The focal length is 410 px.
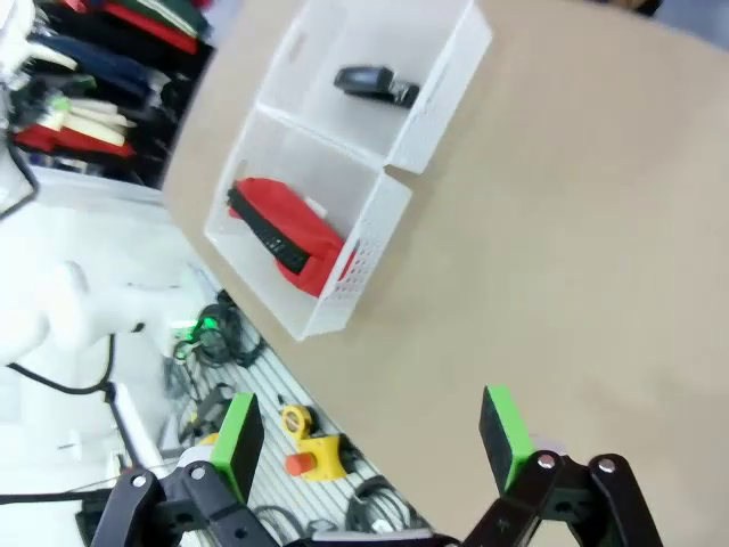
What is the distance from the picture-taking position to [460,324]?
414 millimetres

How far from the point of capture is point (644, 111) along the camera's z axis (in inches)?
11.79

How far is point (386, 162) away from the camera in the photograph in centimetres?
39.7

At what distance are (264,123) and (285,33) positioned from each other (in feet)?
0.777

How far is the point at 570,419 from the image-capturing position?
33.2 cm

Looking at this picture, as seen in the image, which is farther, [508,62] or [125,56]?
[125,56]

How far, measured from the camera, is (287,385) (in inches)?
30.85

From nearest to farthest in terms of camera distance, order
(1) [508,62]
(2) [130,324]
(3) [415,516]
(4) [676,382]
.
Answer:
1. (4) [676,382]
2. (1) [508,62]
3. (3) [415,516]
4. (2) [130,324]

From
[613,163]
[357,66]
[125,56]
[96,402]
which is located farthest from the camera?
[125,56]

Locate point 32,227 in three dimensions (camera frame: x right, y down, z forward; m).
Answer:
(-1.407, -0.231, 1.336)

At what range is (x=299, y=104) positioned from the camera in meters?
0.592

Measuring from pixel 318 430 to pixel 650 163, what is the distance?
2.158ft

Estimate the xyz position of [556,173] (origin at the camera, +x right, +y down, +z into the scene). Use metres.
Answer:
(0.183, -0.103, 0.357)

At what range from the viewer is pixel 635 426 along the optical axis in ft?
0.955

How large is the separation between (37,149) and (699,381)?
2279mm

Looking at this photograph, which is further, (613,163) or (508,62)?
(508,62)

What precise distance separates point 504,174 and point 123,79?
173.1 cm

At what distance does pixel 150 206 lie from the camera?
2016mm

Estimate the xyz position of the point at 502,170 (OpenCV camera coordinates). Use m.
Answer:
(0.140, -0.113, 0.394)

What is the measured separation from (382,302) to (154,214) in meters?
1.907

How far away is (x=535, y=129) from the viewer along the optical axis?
371mm

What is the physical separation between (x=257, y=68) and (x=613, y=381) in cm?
76.1
